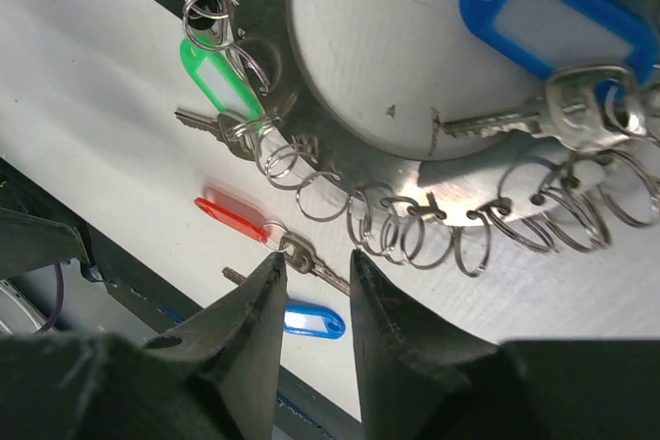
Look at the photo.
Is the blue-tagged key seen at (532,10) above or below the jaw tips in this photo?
Above.
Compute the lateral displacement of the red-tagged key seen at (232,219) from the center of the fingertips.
4.7 cm to the left.
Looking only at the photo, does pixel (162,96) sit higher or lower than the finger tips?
Higher.
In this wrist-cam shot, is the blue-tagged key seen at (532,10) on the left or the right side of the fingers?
Right.
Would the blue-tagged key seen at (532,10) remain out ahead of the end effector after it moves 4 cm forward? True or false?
False.
